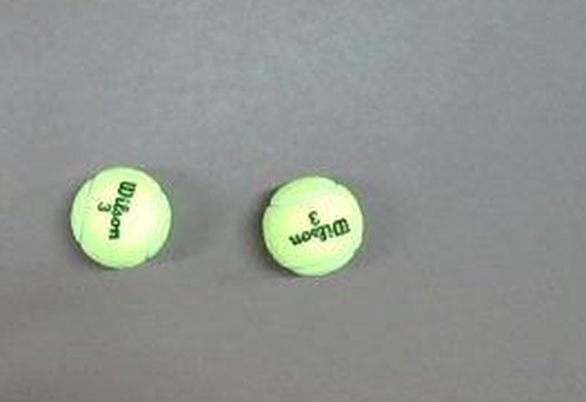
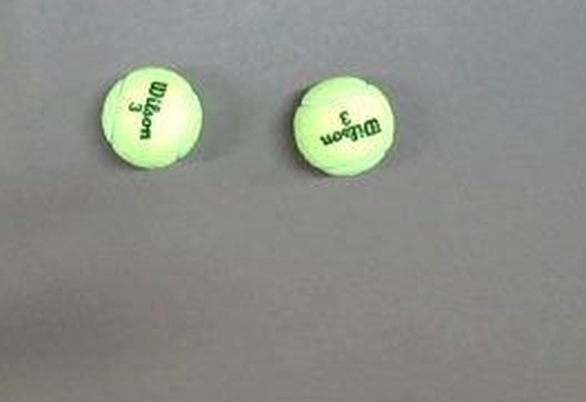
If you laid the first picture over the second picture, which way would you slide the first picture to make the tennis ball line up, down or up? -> Up
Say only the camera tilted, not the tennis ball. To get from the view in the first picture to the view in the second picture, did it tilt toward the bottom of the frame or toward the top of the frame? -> Toward the bottom of the frame
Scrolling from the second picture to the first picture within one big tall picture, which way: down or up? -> Up
